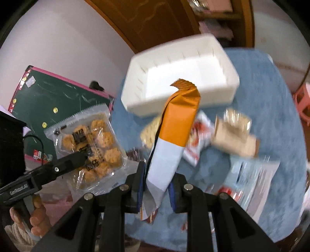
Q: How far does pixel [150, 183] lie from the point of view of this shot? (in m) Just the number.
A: 0.092
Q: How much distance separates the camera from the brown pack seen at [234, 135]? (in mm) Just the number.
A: 216
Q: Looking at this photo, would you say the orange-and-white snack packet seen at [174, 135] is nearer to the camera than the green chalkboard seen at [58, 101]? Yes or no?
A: Yes.
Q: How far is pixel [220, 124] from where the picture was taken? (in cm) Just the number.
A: 22.8
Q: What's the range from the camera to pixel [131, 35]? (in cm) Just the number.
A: 109.4
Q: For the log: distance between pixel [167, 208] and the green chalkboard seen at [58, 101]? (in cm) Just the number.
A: 73.6
